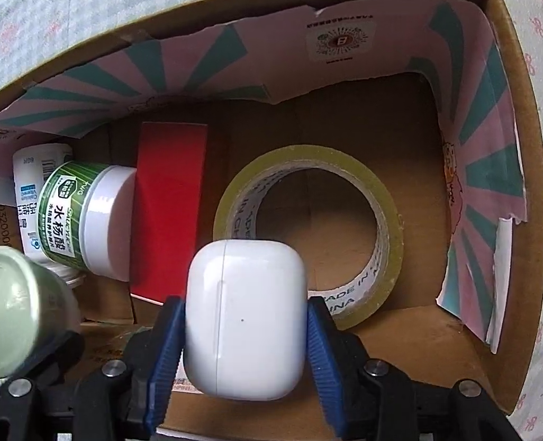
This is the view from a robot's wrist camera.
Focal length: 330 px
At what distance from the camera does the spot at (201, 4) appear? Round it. approximately 0.09 meters
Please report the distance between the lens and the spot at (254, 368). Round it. approximately 0.10 meters
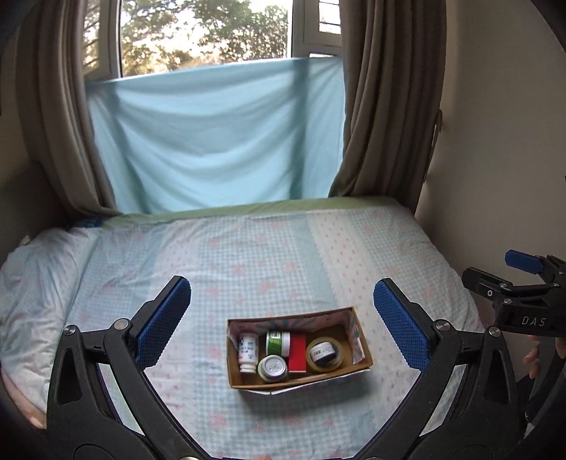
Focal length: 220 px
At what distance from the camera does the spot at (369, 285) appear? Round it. approximately 0.64 meters
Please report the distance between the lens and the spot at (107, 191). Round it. approximately 0.89 meters
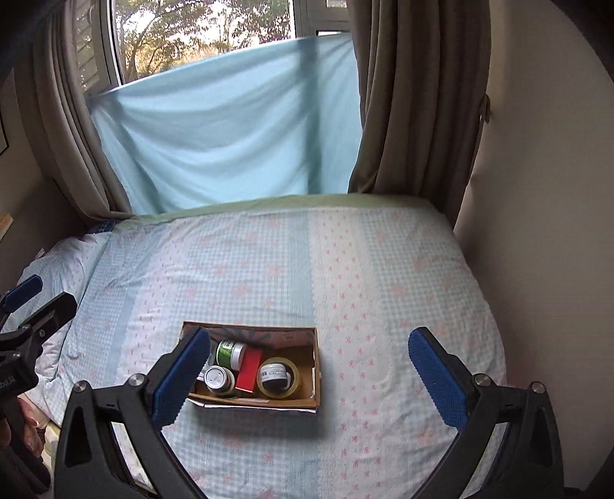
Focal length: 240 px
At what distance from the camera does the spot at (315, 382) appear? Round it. approximately 0.41 meters
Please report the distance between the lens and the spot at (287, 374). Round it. approximately 0.47 meters
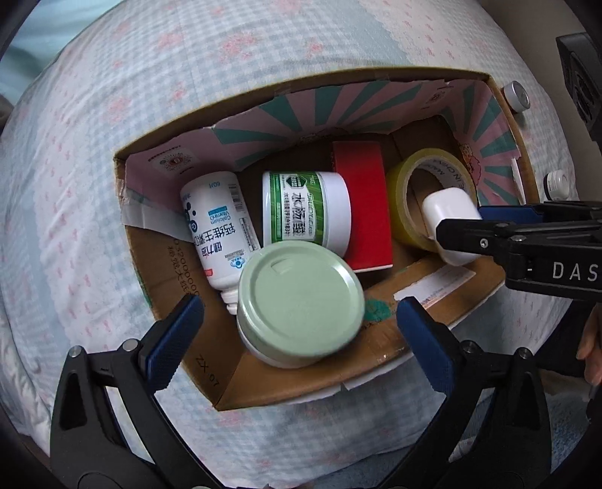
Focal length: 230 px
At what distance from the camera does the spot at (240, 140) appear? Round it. approximately 0.15 meters
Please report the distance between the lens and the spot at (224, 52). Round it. approximately 0.20 meters
